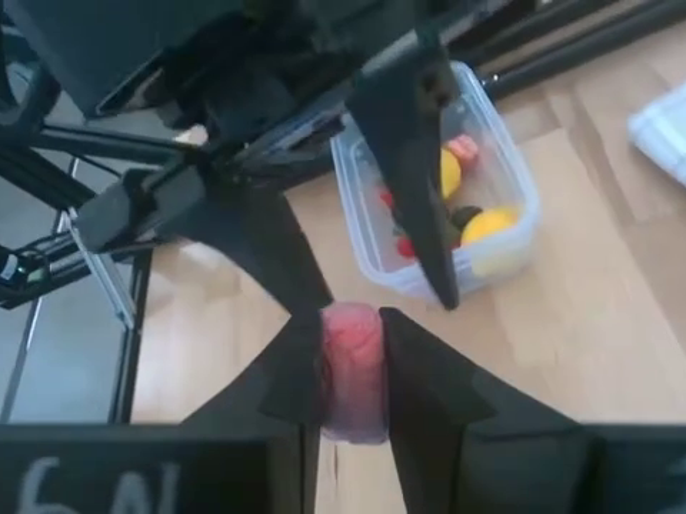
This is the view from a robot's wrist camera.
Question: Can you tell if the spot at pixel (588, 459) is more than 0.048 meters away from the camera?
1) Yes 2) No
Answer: 2

